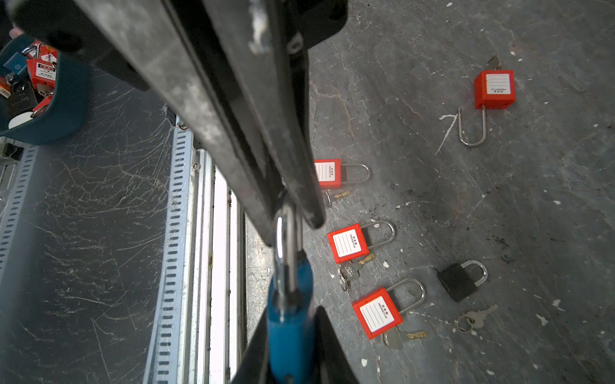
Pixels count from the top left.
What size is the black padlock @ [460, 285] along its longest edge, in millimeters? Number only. 55
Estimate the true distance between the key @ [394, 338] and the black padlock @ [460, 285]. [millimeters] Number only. 97
